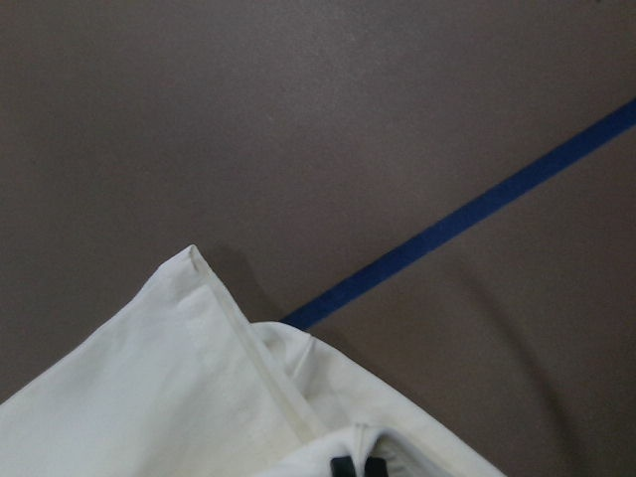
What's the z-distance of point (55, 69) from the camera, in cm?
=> 23.9 cm
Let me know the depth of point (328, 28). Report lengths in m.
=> 0.227 m
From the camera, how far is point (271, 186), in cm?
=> 22.1 cm
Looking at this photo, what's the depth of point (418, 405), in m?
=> 0.203 m
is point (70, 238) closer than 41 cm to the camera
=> yes
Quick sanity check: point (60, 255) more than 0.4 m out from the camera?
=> no
